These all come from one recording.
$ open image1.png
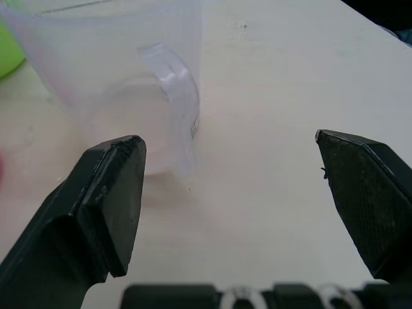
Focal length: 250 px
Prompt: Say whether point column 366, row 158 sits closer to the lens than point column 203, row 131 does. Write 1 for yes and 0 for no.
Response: 1

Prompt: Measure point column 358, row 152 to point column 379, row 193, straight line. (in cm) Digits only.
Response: 1.4

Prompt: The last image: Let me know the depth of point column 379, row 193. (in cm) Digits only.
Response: 6.4

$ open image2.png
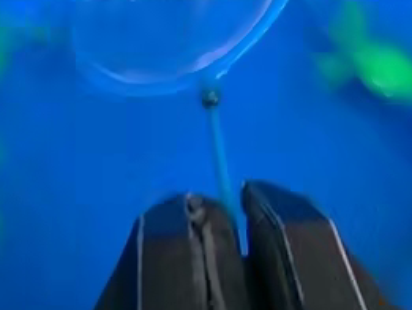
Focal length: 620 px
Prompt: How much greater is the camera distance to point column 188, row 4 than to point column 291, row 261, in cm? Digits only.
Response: 11.4

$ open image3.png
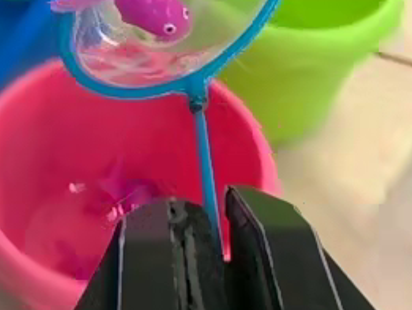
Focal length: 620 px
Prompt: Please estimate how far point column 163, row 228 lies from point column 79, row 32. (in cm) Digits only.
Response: 13.0

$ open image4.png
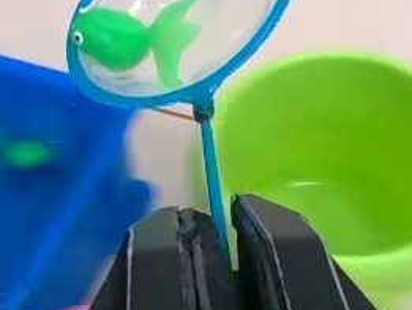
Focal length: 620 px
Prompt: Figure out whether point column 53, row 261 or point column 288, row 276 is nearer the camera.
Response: point column 288, row 276

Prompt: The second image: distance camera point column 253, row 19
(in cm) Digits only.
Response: 17.2

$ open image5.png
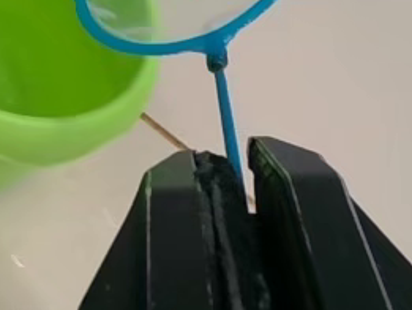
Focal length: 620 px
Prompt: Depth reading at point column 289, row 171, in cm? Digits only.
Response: 7.6

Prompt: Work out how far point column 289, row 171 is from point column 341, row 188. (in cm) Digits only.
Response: 0.7

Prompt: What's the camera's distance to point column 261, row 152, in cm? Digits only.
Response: 8.5

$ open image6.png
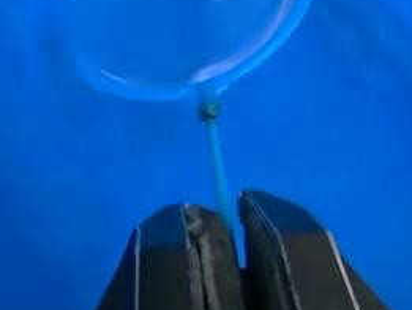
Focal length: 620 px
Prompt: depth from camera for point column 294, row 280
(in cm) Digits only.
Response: 6.7

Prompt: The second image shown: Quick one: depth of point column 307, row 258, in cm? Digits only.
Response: 6.8

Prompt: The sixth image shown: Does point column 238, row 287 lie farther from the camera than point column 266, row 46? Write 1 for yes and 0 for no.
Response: 0

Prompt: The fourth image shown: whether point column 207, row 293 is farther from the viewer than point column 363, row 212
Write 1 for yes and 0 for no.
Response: 0

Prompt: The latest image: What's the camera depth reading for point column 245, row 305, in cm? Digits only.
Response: 7.0

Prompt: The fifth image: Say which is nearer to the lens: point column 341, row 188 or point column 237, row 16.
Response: point column 341, row 188

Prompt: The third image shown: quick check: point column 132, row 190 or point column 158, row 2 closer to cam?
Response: point column 158, row 2

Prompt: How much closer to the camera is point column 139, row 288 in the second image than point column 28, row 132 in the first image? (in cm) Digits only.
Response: 12.8

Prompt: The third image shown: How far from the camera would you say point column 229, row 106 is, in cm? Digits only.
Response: 23.8

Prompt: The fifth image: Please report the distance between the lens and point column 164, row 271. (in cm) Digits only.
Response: 6.4

